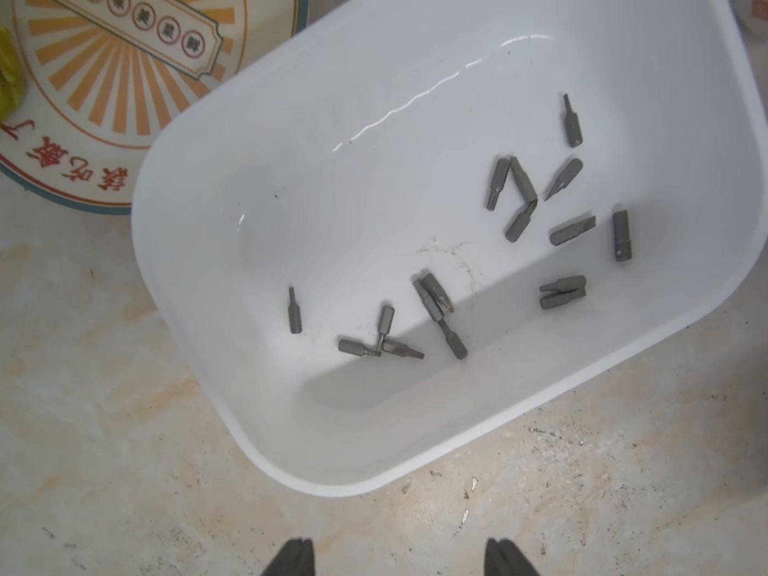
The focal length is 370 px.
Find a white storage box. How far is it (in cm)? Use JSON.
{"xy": [334, 195], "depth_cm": 20.1}
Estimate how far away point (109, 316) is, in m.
0.218
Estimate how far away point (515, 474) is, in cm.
22.4
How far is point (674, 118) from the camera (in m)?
0.151
